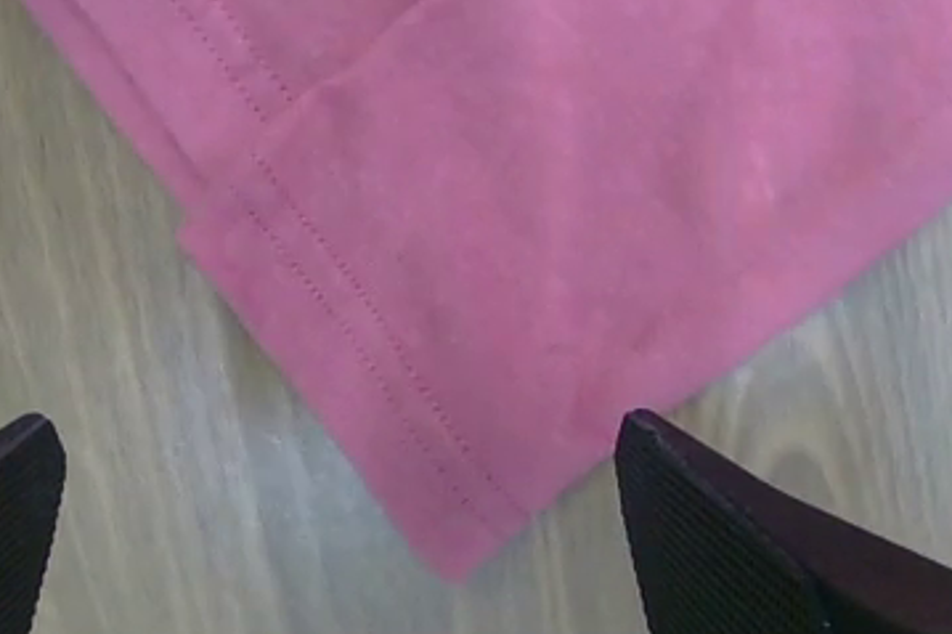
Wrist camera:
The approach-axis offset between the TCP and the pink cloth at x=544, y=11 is 7.0 cm.
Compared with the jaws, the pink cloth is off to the right.
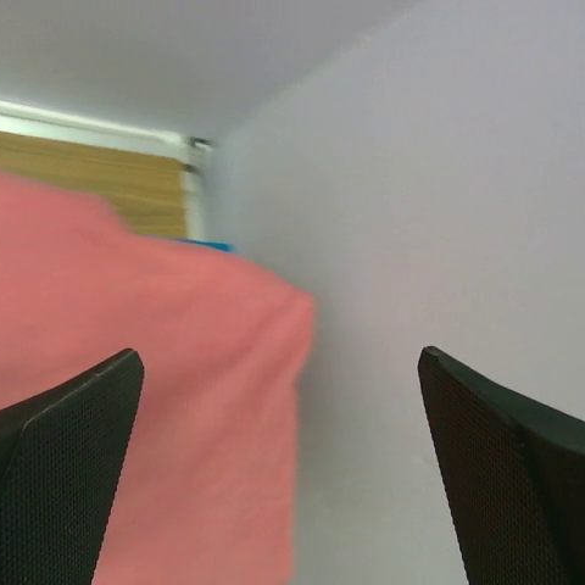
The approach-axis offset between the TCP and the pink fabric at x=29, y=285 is 8.0 cm.
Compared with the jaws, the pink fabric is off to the left.
